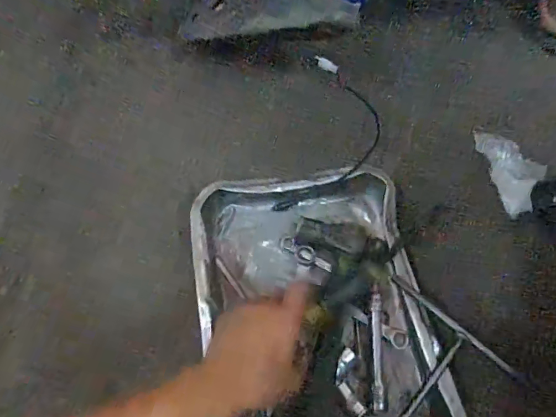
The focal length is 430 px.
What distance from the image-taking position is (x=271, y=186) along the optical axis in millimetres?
537

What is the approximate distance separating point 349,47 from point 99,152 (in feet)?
1.40

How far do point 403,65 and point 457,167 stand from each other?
0.585ft

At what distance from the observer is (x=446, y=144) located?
0.62m

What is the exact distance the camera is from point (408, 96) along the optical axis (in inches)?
25.42

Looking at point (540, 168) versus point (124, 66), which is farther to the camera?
point (124, 66)

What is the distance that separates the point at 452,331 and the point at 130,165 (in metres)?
0.55

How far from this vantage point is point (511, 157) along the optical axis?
22.73 inches

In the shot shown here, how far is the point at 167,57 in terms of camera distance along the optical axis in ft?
2.26

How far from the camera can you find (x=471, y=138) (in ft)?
1.98

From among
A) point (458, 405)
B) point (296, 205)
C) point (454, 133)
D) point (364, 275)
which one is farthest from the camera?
point (454, 133)

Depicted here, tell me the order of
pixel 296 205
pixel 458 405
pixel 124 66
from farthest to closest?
pixel 124 66 → pixel 296 205 → pixel 458 405

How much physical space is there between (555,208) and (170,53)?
1.977 feet

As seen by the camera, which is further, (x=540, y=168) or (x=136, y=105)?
(x=136, y=105)

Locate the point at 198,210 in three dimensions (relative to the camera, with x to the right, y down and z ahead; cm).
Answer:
(-9.2, 0.3, 50.4)

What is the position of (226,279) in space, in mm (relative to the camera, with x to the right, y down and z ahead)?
(-58, 81, 493)

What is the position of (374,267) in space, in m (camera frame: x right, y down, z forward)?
(0.116, 0.071, 0.504)

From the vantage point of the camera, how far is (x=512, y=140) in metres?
0.59

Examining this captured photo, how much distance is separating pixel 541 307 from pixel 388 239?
7.09 inches

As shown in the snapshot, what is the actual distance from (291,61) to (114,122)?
0.977 ft

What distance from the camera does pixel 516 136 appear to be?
586 millimetres

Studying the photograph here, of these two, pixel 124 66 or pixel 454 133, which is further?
pixel 124 66

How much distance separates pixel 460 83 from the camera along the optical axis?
62.5cm
